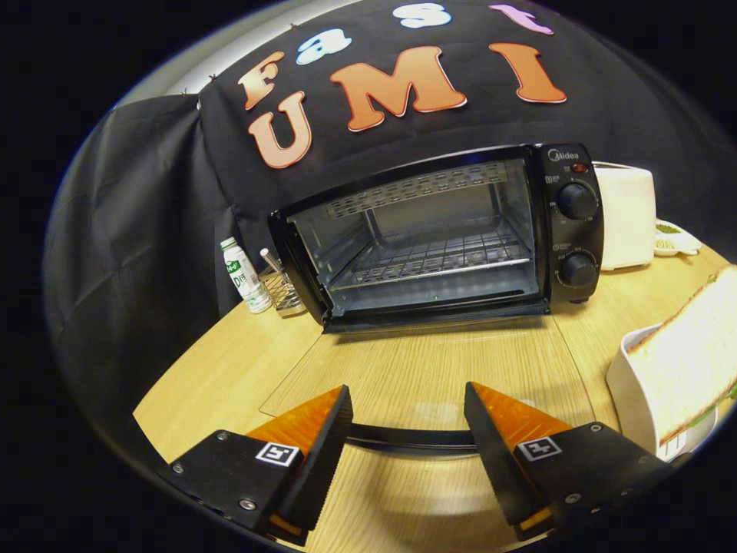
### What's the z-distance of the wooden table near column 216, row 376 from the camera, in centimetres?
33.3 cm.

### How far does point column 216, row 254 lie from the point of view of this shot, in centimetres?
87.1 cm.

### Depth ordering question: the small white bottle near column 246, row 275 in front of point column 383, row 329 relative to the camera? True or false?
False.

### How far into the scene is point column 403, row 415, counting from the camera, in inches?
7.0 in.

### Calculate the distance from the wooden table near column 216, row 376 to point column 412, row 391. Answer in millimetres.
336 mm.

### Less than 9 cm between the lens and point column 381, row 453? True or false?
False.

